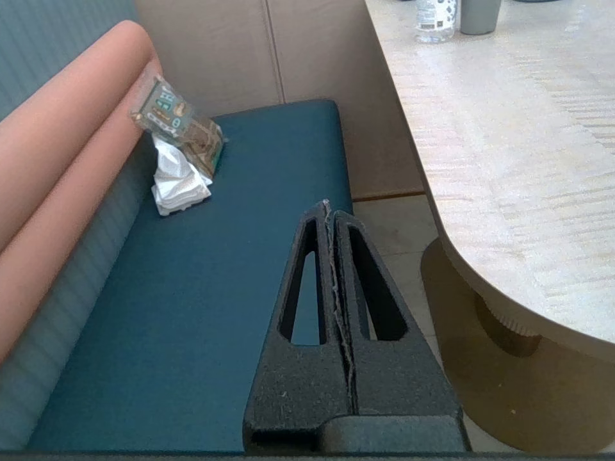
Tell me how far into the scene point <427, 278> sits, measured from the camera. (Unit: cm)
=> approximately 134 cm
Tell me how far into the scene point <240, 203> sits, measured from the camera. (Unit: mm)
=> approximately 1062 mm
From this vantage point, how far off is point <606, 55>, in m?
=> approximately 0.64 m
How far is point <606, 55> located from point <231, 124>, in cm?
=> approximately 108 cm
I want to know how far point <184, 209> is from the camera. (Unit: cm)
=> approximately 108 cm
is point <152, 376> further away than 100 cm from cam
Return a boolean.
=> false
